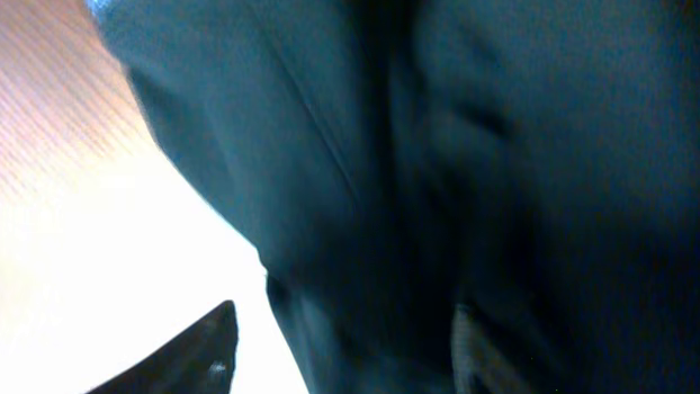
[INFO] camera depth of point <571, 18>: 8.5 centimeters
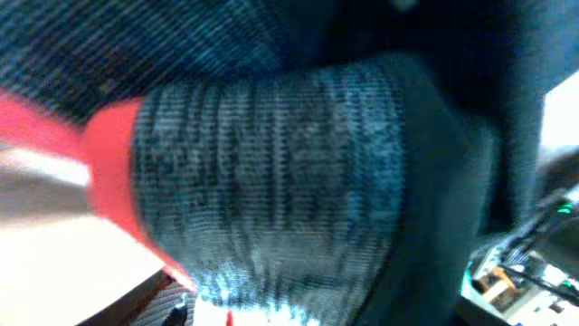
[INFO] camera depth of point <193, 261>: 6.2 centimeters
